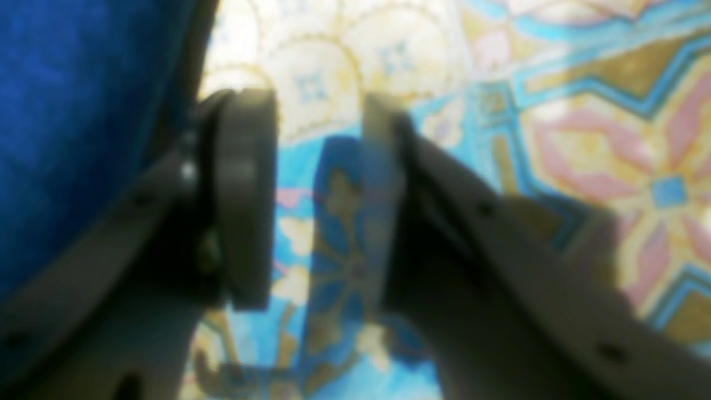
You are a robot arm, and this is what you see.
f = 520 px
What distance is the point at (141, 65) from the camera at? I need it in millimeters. It's about 156 millimeters away.
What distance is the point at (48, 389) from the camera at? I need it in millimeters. It's about 52 millimeters away.
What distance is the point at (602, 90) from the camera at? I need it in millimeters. It's about 150 millimeters away.
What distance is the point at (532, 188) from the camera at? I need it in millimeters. It's about 157 millimeters away.
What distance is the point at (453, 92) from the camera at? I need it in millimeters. It's about 157 millimeters away.
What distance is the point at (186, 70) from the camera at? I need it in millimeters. It's about 174 millimeters away.
